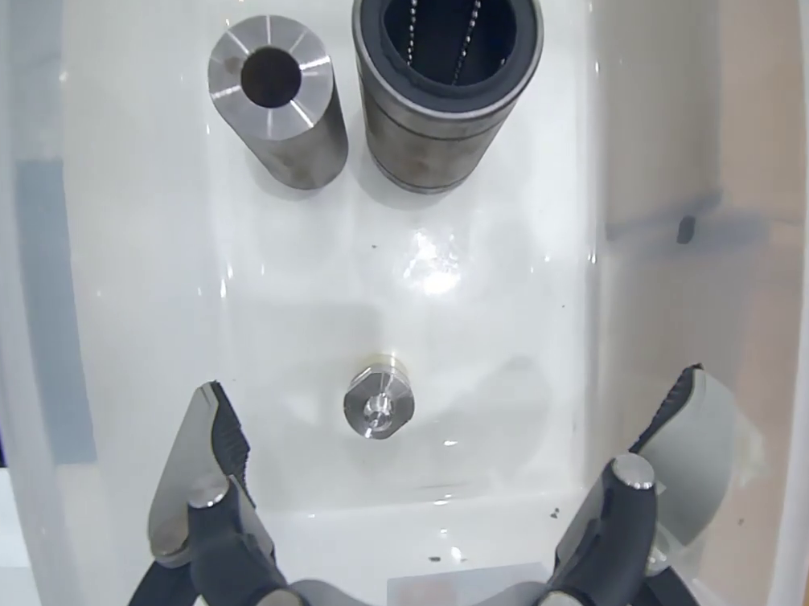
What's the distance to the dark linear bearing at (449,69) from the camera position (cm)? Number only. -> 12.9
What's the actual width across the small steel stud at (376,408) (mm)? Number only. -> 26
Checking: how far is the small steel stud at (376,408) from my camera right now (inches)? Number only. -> 5.2
